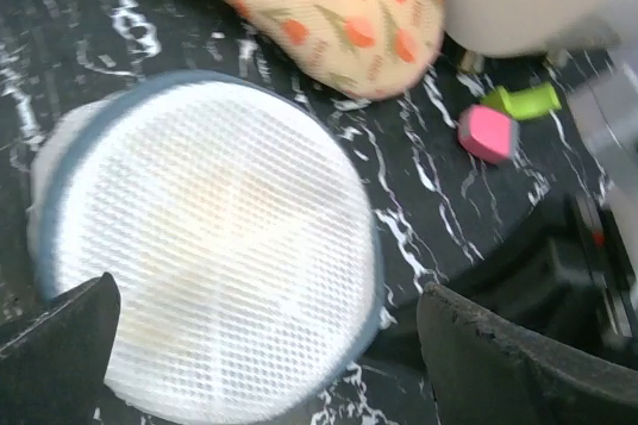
### Edge to edge, how wide is the pink block, in inches?
2.2

### In this picture, how far from the camera is the pink block, in inches?
18.1

